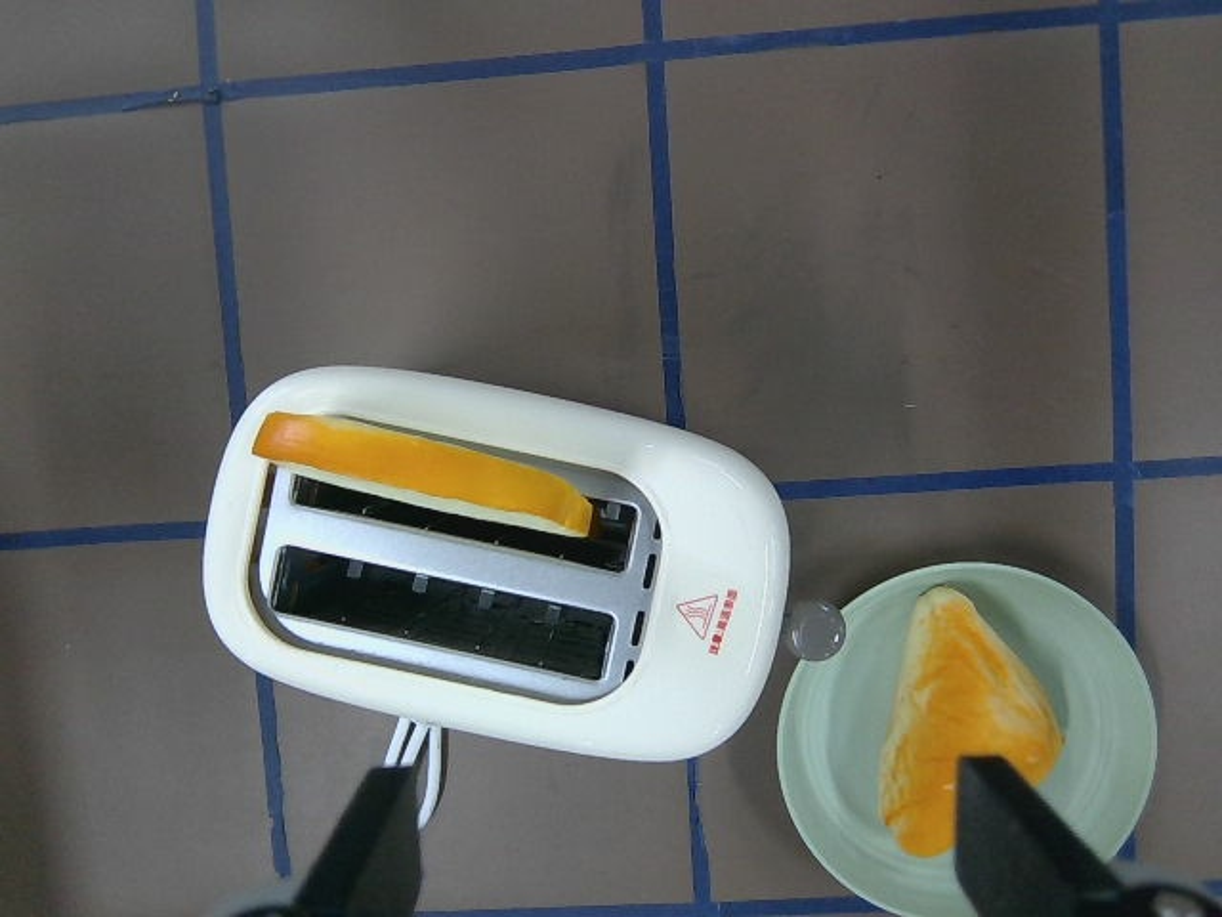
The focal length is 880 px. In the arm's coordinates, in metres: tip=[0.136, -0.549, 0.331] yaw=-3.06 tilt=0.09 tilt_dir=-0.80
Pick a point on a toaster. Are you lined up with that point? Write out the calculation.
Toaster: pixel (621, 640)
Spot straight below the gripper: (675, 604)
Offset right in the image ≈ -0.020 m
Offset up in the image ≈ -0.014 m
Image right, in the arm's axes = (cos(yaw), sin(yaw)) = (cos(-3.06), sin(-3.06)) = (-0.997, -0.082)
Image up, in the arm's axes = (-sin(yaw), cos(yaw)) = (0.082, -0.997)
Move = offset right × image right + offset up × image up = -0.020 × (-0.997, -0.082) + (-0.014) × (0.082, -0.997) = (0.019, 0.016) m
Target = tip + move = (0.136, -0.549) + (0.019, 0.016) = (0.155, -0.533) m
Distance to move = √(0.019² + 0.016²) = 0.025 m
Lined up (within 0.02 m)? 0.025 ≥ 0.02, so no
